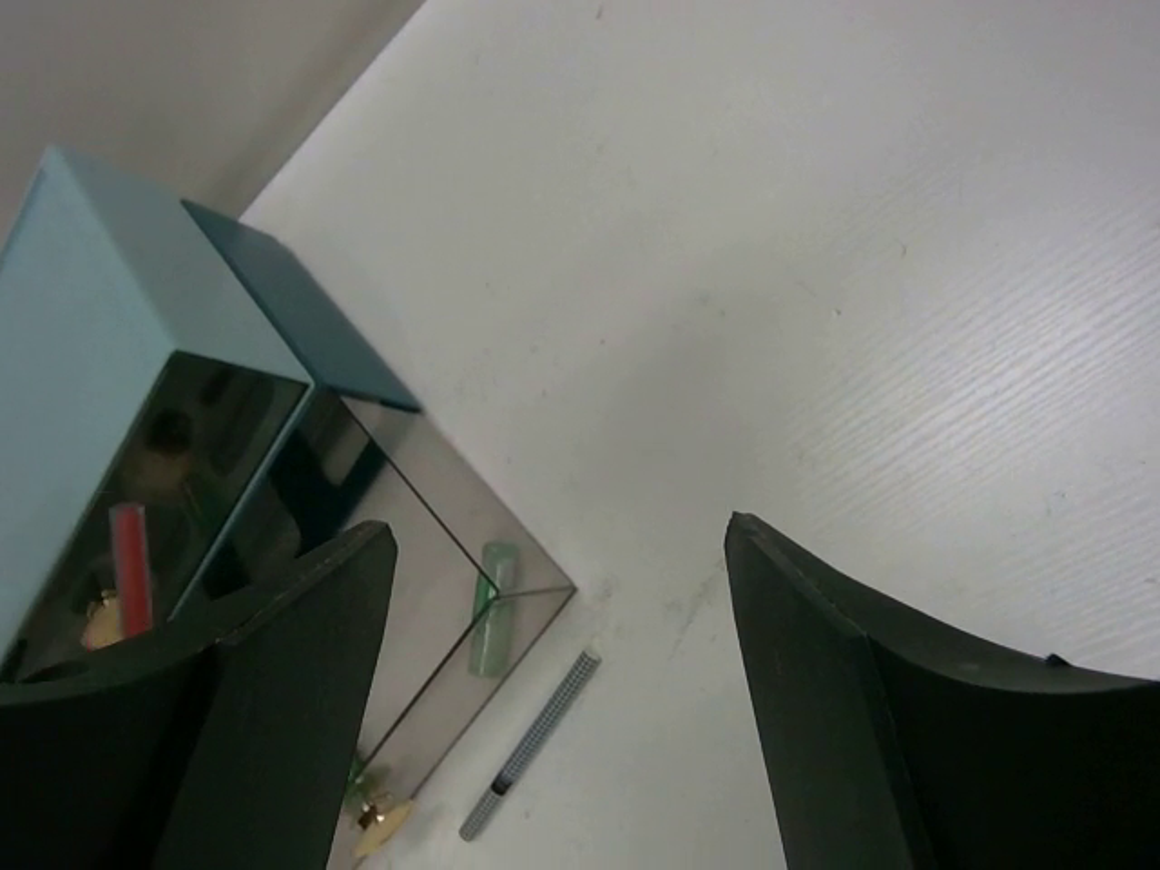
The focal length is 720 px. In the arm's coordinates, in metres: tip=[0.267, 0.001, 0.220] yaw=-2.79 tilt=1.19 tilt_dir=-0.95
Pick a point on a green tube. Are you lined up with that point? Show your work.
Green tube: at (493, 611)
Going straight down, the gripper lands at: (824, 572)
Gap right in the image ≈ -0.131 m
Gap up in the image ≈ -0.016 m
Image right, in the arm's axes = (cos(yaw), sin(yaw)) = (cos(-2.79), sin(-2.79)) = (-0.939, -0.344)
Image up, in the arm's axes = (-sin(yaw), cos(yaw)) = (0.344, -0.939)
Move = gap right × image right + gap up × image up = -0.131 × (-0.939, -0.344) + (-0.016) × (0.344, -0.939) = (0.118, 0.060) m
Goal = tip + move = (0.267, 0.001) + (0.118, 0.060) = (0.385, 0.061) m
Length of the move = √(0.118² + 0.060²) = 0.132 m
Lined up (within 0.02 m)? 0.132 ≥ 0.02, so no
